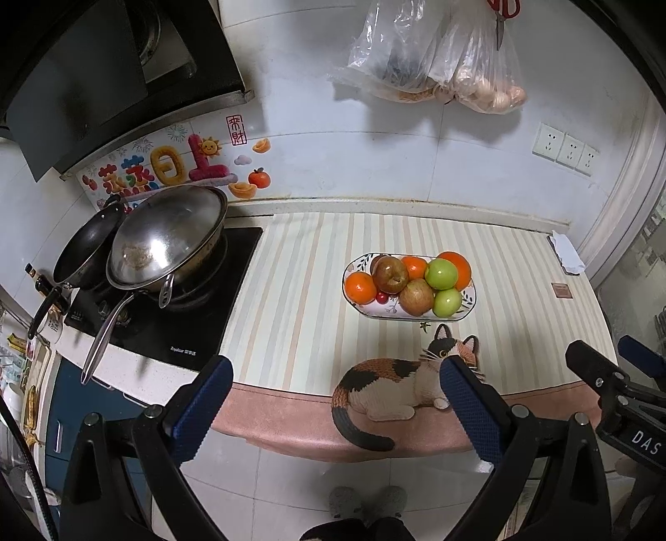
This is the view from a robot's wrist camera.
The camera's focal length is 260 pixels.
Pixel (483, 477) or pixel (147, 390), farther from camera?
A: pixel (483, 477)
B: pixel (147, 390)
-> A: pixel (483, 477)
Can you tell how far pixel (277, 333) is from the camera?
A: 0.278 metres
B: 0.809 metres
C: 0.474 metres
-> C: 0.474 metres
pixel (227, 299) further than 0.75 metres from cam
A: Yes
B: No
-> B: No
How far does pixel (157, 363) lie from the point of view of this shot?
A: 0.928 metres
B: 0.202 metres
C: 0.433 metres
D: 1.991 metres
-> C: 0.433 metres
